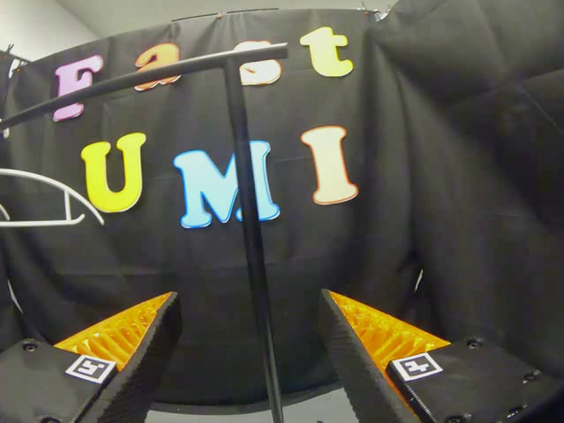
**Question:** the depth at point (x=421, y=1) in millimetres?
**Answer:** 533 mm

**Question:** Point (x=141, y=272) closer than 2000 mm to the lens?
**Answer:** yes

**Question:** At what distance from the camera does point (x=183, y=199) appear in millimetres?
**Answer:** 904 mm

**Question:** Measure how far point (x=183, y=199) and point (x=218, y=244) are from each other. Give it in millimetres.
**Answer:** 210 mm

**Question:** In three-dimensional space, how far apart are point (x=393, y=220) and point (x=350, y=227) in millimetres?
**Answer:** 152 mm

